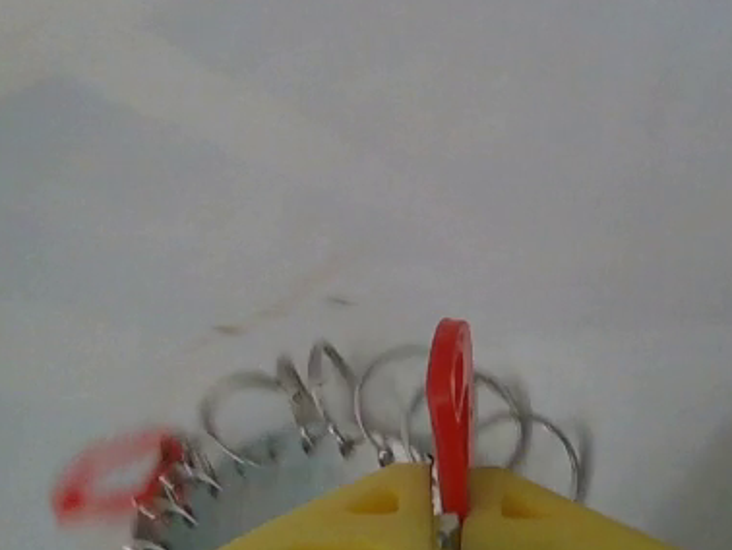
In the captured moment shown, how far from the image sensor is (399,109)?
19.0 centimetres

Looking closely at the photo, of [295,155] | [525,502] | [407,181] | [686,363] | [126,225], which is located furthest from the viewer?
[126,225]

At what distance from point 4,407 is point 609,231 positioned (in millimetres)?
237

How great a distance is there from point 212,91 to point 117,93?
0.204 feet

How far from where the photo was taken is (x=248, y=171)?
22.6 cm

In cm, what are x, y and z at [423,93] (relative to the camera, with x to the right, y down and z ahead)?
(1.4, -4.5, 18.6)

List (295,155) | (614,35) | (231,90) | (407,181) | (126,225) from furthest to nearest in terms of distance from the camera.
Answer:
(126,225) → (231,90) → (295,155) → (407,181) → (614,35)

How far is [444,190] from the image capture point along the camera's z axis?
6.84 inches

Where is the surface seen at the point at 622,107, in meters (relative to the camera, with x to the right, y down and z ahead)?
(0.051, -0.034, 0.147)

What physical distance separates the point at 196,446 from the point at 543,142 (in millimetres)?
124

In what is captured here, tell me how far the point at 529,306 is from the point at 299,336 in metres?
0.07

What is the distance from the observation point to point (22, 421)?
0.28 metres

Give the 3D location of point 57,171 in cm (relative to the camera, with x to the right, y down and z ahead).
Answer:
(-12.1, -4.1, 31.1)

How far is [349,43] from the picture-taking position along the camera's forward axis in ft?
0.69

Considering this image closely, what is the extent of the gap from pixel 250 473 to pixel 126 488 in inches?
2.08

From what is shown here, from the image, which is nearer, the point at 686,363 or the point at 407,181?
the point at 686,363

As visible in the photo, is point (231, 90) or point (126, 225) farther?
point (126, 225)

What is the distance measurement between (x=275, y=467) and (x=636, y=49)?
0.13 meters

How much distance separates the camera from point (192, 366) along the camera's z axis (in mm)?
221

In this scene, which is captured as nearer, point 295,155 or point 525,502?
point 525,502

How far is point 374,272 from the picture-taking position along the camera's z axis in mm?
183

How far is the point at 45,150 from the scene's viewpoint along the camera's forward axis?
32.4 centimetres

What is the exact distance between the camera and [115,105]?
0.959 feet
